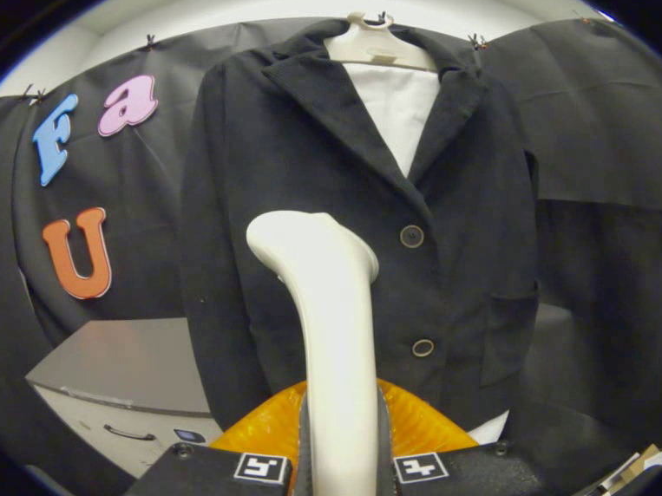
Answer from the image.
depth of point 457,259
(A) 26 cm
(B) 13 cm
A

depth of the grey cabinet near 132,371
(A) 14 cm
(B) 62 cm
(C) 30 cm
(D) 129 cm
C

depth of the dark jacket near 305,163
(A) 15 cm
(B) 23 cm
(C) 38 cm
B

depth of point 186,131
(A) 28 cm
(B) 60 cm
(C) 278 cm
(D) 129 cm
B

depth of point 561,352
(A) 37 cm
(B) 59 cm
B

